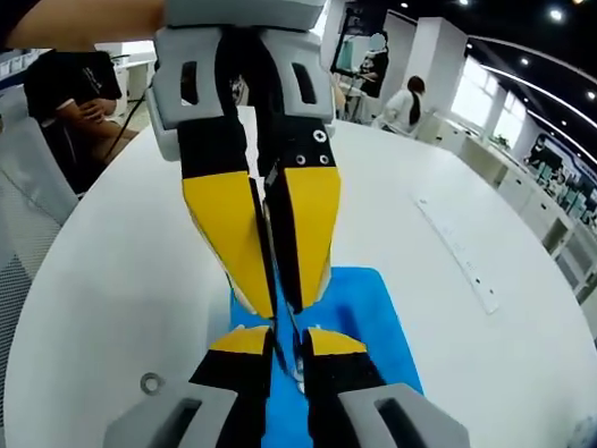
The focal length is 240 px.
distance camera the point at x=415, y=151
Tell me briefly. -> From the viewpoint of this photo, the point at x=415, y=151 is 29.1in away.
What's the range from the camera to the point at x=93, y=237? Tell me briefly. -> The point at x=93, y=237 sits 8.1in from the camera.
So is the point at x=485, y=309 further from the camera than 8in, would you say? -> Yes.
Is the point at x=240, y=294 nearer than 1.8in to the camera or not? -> No.
